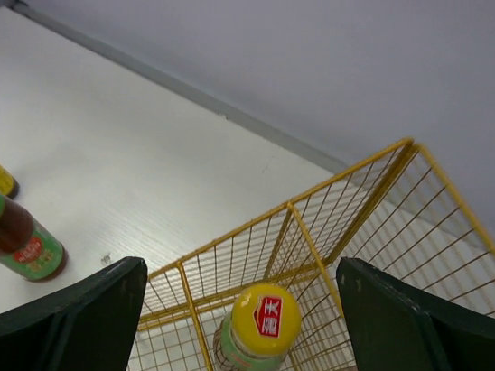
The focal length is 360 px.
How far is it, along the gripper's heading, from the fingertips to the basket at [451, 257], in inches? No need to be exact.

about 6 in

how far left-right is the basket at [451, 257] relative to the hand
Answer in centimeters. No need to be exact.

right by 25 cm

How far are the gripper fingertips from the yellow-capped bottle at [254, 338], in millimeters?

about 38 mm

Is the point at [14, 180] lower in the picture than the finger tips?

no

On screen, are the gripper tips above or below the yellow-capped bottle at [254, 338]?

above

